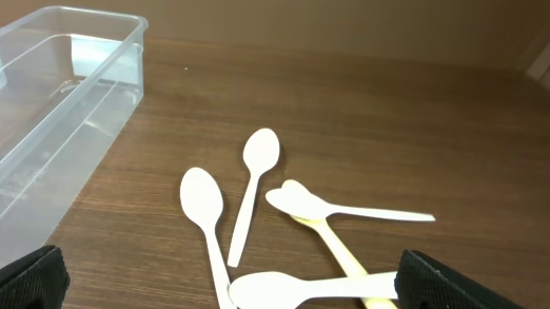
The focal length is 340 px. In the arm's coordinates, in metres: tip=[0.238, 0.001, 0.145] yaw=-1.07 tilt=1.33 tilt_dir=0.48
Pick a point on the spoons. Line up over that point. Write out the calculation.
Spoons: at (229, 304)
Spot straight below the gripper: below the picture
Offset right in the picture ≈ 0.013 m
Offset up in the picture ≈ 0.064 m
Picture right, in the arm's axes = (cos(yaw), sin(yaw)) = (cos(-1.07), sin(-1.07)) = (0.480, -0.877)
Picture up, in the arm's axes = (-sin(yaw), cos(yaw)) = (0.877, 0.480)
Move = offset right * picture right + offset up * picture up = 0.013 * (0.480, -0.877) + 0.064 * (0.877, 0.480) = (0.062, 0.019) m
Target = tip + move = (0.238, 0.001) + (0.062, 0.019) = (0.300, 0.020) m
Length of the move = sqrt(0.062^2 + 0.019^2) = 0.065 m
Lined up before the move (within 0.02 m)? 0.065 >= 0.02, so no
